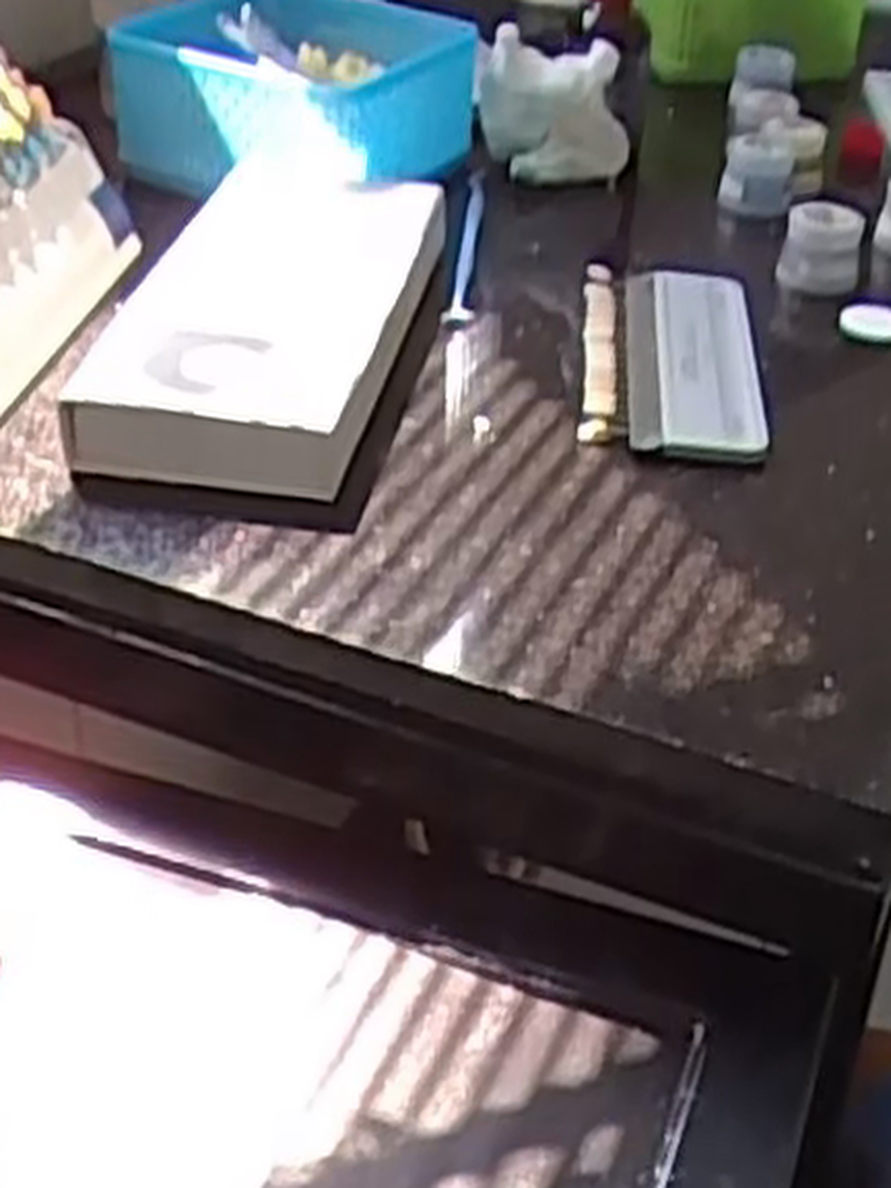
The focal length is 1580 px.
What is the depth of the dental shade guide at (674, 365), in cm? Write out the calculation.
Edges: (672, 268), (672, 457)
Real span ≈ 7.4 cm
Span in the image = 457 − 268 = 189 px
Depth = focal length × real span / span in the image = 1580 × 7.4 / 189 = 61.9 cm
